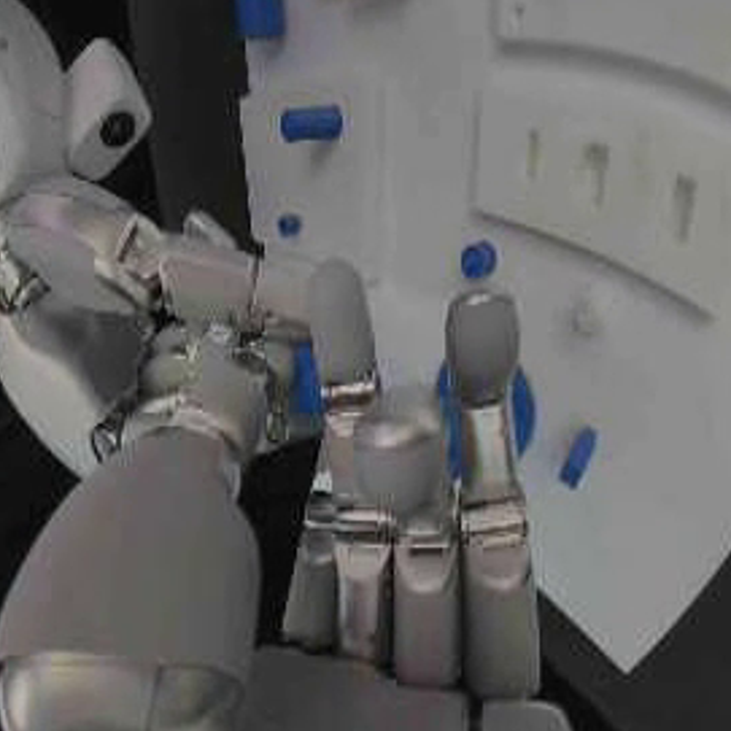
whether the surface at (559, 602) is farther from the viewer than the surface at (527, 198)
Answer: yes
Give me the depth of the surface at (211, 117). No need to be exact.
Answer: 348 mm
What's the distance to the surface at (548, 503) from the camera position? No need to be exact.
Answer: 199 mm
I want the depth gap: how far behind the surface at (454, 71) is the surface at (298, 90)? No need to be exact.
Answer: 61 mm
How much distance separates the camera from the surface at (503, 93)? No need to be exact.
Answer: 151 mm
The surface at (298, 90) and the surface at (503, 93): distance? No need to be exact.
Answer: 141 mm
